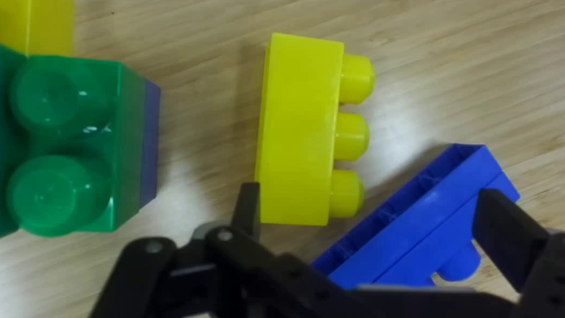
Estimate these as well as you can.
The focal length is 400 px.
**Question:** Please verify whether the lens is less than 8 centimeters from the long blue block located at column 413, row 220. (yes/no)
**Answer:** no

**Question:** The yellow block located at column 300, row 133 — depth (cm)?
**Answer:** around 19.0 centimeters

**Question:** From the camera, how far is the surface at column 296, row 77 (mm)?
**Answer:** around 188 millimeters

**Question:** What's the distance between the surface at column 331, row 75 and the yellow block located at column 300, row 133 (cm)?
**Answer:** around 3.1 centimeters

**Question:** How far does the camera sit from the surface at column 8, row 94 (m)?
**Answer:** around 0.128 meters

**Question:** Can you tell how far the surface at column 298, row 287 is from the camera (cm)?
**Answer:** around 8.7 centimeters

